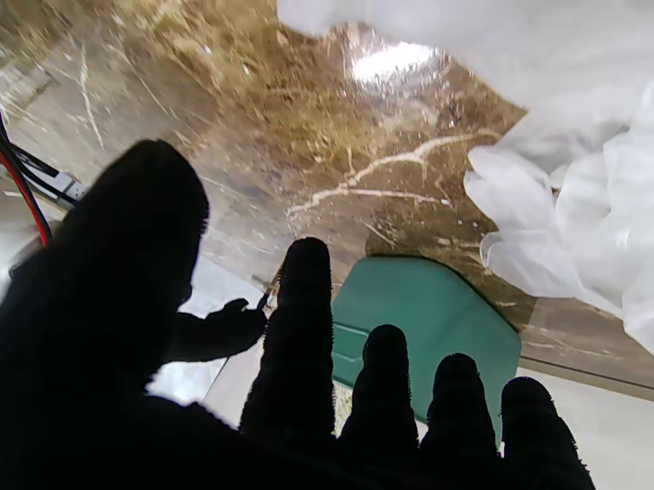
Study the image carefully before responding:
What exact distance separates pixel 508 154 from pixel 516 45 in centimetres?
6.5

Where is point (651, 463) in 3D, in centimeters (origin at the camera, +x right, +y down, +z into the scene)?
(41.4, 28.0, 43.2)

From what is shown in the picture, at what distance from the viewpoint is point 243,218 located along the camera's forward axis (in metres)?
0.522

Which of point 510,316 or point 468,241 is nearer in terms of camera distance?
point 468,241

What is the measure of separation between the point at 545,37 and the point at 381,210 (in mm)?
195

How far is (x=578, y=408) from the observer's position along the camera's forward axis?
1.706 ft

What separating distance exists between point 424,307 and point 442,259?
2.00 inches

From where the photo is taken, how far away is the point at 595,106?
153mm

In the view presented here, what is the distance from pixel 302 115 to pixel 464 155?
11.2 centimetres

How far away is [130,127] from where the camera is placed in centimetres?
41.7

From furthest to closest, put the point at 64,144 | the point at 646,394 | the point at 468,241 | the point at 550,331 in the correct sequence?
the point at 64,144 → the point at 646,394 → the point at 550,331 → the point at 468,241

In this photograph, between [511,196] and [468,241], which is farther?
[468,241]

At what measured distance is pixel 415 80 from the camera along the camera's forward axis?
188 mm

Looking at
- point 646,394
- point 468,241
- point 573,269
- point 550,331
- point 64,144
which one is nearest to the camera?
point 573,269

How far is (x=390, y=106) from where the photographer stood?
0.211m

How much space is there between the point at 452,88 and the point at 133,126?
0.351 metres

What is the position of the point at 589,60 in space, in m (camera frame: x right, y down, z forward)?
(0.103, -0.073, 0.139)

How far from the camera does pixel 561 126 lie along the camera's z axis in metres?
0.170

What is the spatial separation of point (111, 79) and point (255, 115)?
0.495 ft

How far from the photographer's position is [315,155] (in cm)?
29.5

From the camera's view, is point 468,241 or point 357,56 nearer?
point 357,56

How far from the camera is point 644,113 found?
0.144m

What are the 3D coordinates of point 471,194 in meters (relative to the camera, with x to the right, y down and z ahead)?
(0.096, -0.033, 0.239)
